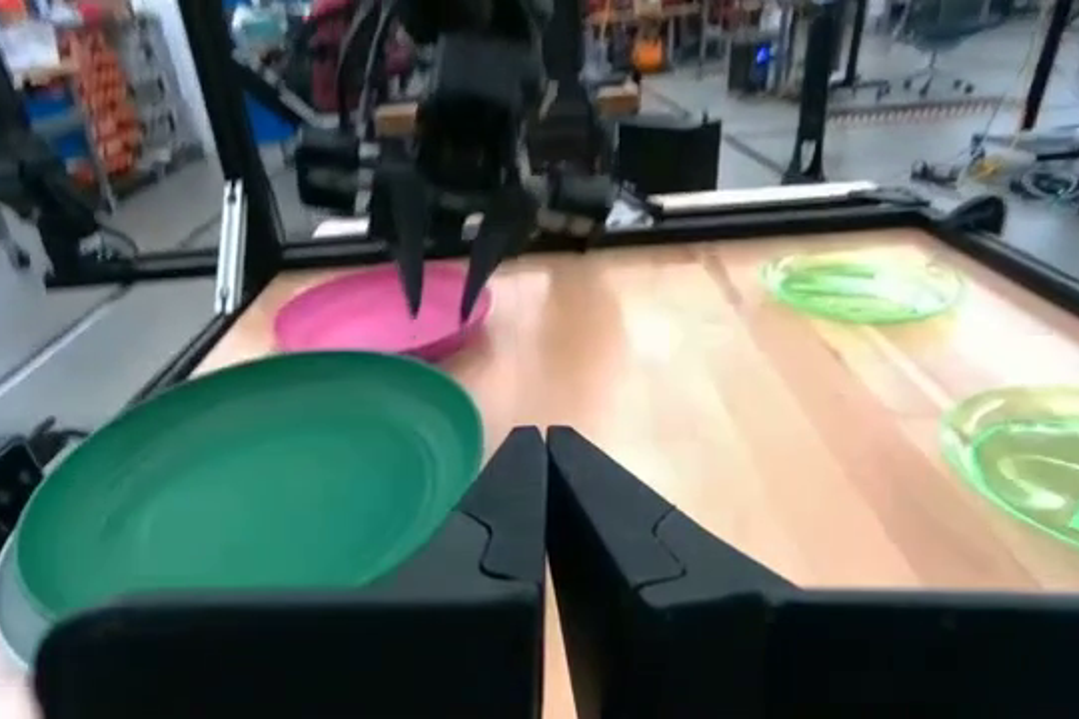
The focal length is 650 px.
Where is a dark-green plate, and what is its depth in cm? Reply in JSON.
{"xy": [274, 480], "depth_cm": 39.7}
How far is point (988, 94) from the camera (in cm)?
399.5
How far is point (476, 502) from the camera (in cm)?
7.7
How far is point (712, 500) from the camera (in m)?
0.358
